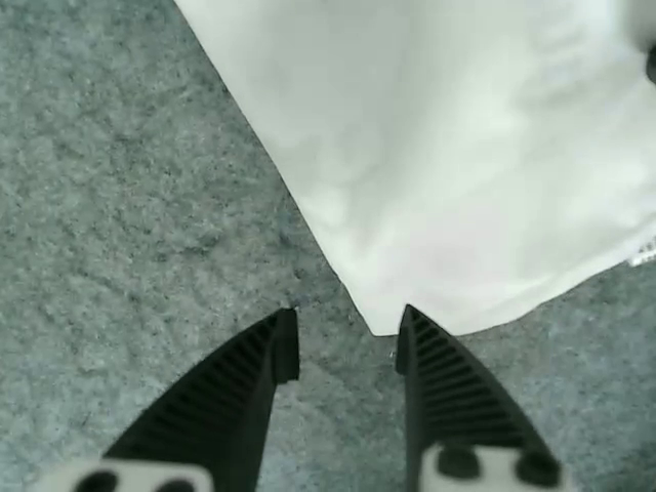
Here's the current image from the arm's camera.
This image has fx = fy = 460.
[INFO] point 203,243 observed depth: 18.1 centimeters.
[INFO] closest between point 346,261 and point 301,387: Point 346,261.
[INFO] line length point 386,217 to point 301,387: 9.7 centimeters.
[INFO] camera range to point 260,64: 14.5 centimeters.
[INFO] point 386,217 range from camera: 17.0 centimeters.
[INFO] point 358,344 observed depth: 20.3 centimeters.
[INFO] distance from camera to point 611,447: 24.0 centimeters.
